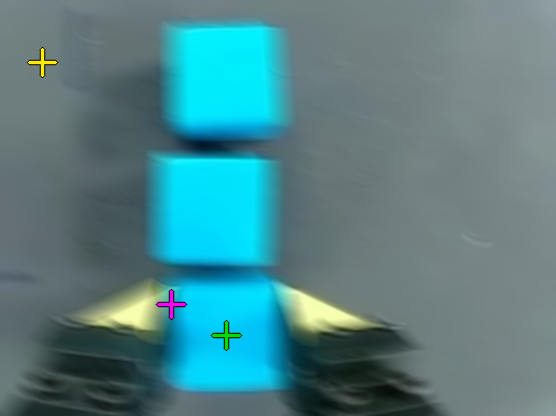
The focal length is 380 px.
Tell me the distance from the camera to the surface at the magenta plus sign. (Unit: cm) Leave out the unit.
9.5

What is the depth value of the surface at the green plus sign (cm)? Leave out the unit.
9.7

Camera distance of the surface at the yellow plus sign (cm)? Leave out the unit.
11.7

